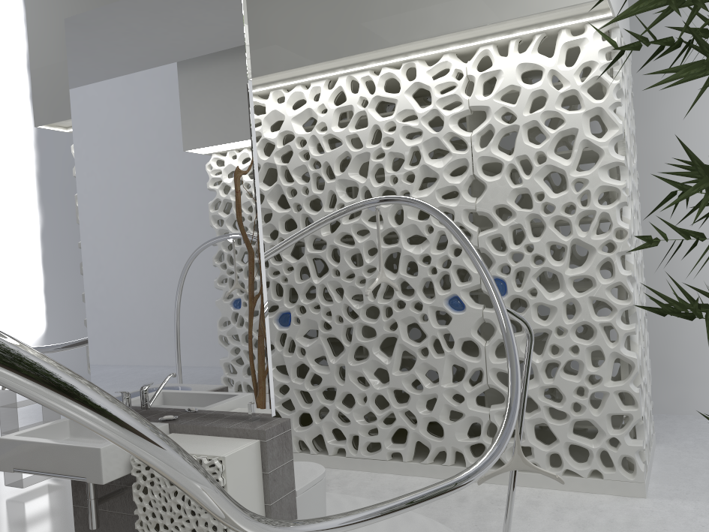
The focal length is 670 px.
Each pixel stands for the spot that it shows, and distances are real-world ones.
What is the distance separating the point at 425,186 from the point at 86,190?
3462mm

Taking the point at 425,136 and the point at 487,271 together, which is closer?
the point at 487,271

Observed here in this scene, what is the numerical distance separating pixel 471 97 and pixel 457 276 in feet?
4.20

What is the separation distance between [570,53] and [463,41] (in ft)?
3.05

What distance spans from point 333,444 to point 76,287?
6106mm

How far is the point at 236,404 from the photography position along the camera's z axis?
2980 mm

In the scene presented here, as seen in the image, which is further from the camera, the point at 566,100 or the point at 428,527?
the point at 566,100

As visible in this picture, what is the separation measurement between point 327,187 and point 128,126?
2257mm

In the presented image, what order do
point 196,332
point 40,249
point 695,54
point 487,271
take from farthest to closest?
1. point 40,249
2. point 695,54
3. point 487,271
4. point 196,332

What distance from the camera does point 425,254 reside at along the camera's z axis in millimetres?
4956

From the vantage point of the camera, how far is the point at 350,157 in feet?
17.1

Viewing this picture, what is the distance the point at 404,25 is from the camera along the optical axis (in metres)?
4.50

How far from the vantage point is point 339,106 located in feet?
17.1

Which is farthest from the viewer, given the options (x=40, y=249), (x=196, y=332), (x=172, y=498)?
(x=40, y=249)

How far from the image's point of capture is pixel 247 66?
113 inches

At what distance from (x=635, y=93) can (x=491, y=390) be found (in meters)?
3.27

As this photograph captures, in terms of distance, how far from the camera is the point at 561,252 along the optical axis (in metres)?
5.61

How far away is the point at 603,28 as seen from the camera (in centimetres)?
434

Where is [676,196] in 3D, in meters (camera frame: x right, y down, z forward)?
(2.99, -0.64, 6.20)

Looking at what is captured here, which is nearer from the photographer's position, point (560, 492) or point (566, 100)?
point (560, 492)

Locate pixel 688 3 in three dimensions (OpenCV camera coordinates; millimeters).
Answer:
(691, -544, 1381)

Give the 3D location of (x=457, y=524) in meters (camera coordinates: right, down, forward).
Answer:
(0.64, 1.60, 4.12)

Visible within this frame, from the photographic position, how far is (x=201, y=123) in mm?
3003
